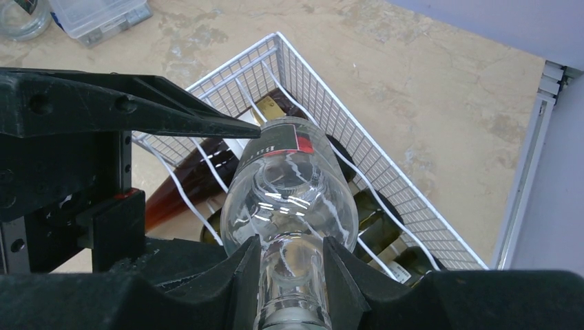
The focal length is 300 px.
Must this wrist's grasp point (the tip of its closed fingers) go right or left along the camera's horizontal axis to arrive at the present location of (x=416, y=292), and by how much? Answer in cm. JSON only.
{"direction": "right", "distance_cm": 1.9}

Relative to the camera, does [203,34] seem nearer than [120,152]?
No

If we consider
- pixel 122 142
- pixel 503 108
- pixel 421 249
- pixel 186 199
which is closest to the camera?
pixel 122 142

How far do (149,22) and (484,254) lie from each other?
0.650 metres

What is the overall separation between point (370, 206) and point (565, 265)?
0.857 feet

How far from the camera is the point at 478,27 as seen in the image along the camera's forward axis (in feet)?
1.638

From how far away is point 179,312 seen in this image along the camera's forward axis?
4.4 centimetres

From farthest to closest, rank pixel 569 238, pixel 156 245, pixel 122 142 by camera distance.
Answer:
pixel 569 238, pixel 156 245, pixel 122 142

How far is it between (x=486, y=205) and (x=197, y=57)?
0.508 meters

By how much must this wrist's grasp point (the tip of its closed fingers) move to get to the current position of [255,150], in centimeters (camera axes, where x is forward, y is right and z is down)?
(6.0, -2.7, -4.8)

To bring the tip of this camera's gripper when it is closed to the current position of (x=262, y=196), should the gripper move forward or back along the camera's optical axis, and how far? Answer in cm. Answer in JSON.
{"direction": "forward", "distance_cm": 2.6}

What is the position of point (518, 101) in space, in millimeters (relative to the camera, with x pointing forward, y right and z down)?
(474, 356, -108)

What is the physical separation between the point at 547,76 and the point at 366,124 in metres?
0.335

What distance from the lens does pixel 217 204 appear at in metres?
0.400

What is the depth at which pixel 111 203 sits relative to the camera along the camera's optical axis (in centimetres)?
18.4

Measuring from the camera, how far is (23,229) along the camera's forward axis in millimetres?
135

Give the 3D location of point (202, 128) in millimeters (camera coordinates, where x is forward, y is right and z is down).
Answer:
(167, -53, -23)

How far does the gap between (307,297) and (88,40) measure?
57.3 cm

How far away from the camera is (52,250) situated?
160 mm

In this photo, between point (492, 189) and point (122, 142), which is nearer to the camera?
point (122, 142)

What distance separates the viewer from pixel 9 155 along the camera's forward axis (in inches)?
4.63

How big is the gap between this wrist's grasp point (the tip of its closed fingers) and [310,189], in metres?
0.036

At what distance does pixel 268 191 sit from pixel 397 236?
24.1 cm

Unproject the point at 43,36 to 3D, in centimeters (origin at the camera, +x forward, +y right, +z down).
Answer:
(51.1, -43.9, -22.9)

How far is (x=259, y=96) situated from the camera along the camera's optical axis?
16.22 inches

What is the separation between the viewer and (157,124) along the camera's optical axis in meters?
0.152

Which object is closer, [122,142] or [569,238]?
[122,142]
